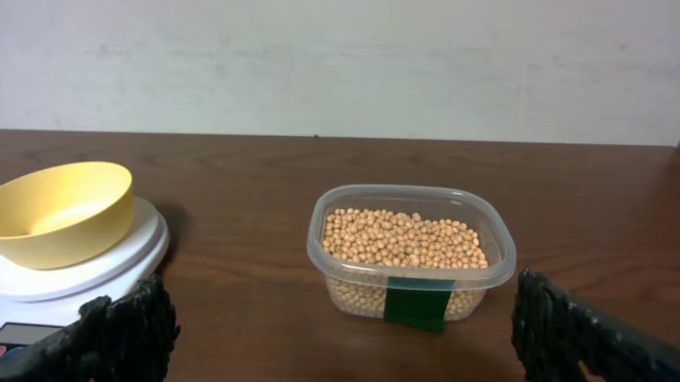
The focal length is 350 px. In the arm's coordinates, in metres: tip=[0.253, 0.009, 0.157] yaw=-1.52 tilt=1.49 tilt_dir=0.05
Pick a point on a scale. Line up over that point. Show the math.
Scale: at (44, 295)
Spot straight below the gripper: below the picture
Error right in the picture ~ -0.237 m
Error up in the picture ~ 0.130 m
Picture right, in the arm's axes = (cos(yaw), sin(yaw)) = (cos(-1.52), sin(-1.52)) = (0.051, -0.999)
Picture up, in the arm's axes = (-sin(yaw), cos(yaw)) = (0.999, 0.051)
Move = error right * picture right + error up * picture up = -0.237 * (0.051, -0.999) + 0.130 * (0.999, 0.051) = (0.118, 0.243) m
Target = tip + move = (0.253, 0.009) + (0.118, 0.243) = (0.371, 0.252) m
Distance to move = sqrt(0.118**2 + 0.243**2) = 0.270 m
Lined up before the move (within 0.02 m)? 0.270 >= 0.02, so no
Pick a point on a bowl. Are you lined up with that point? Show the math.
Bowl: at (67, 205)
Spot straight below the gripper: below the picture
Error right in the picture ~ -0.267 m
Error up in the picture ~ 0.219 m
Picture right, in the arm's axes = (cos(yaw), sin(yaw)) = (cos(-1.52), sin(-1.52)) = (0.051, -0.999)
Picture up, in the arm's axes = (-sin(yaw), cos(yaw)) = (0.999, 0.051)
Move = error right * picture right + error up * picture up = -0.267 * (0.051, -0.999) + 0.219 * (0.999, 0.051) = (0.205, 0.278) m
Target = tip + move = (0.253, 0.009) + (0.205, 0.278) = (0.458, 0.287) m
Distance to move = sqrt(0.205**2 + 0.278**2) = 0.345 m
Lined up (within 0.02 m)? 0.345 >= 0.02, so no
